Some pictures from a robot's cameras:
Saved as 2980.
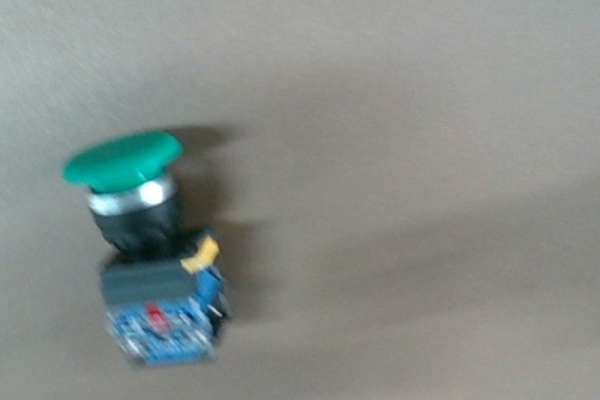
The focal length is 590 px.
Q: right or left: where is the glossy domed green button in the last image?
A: Left.
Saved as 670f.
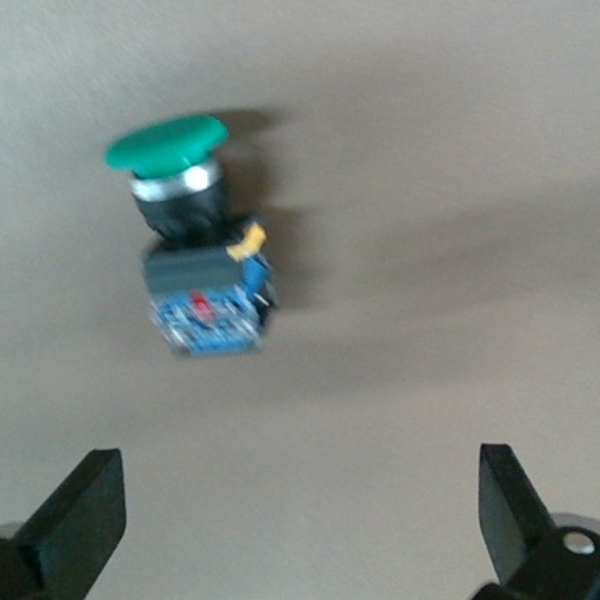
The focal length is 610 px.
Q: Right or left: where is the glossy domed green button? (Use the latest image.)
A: Left.
